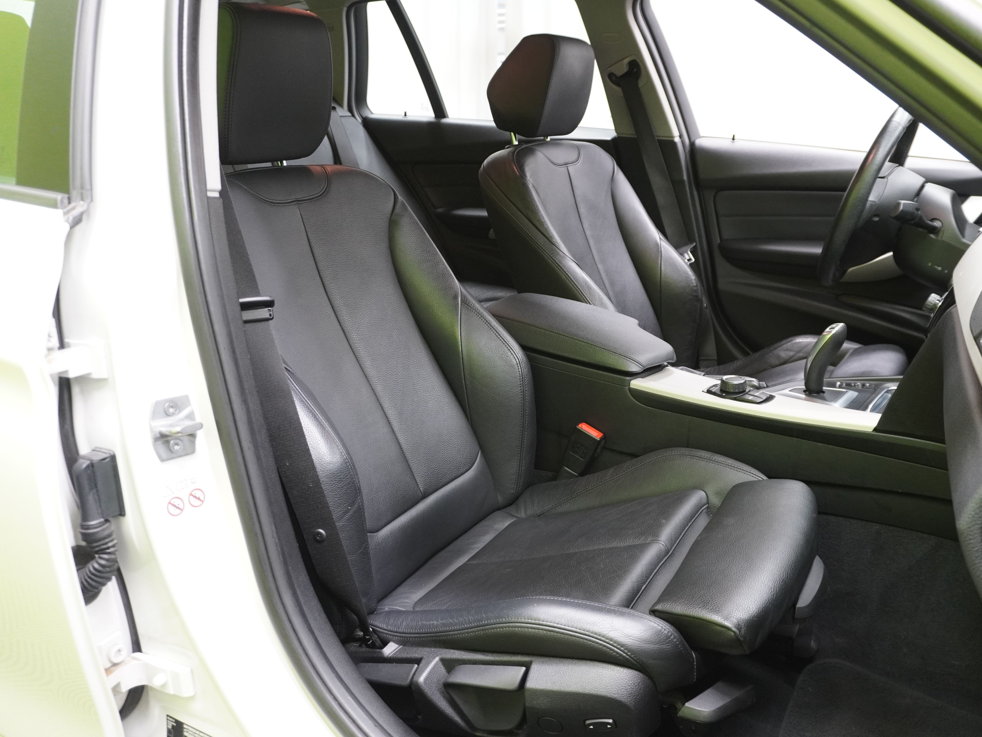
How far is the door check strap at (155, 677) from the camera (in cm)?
84.0
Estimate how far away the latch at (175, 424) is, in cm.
78.5
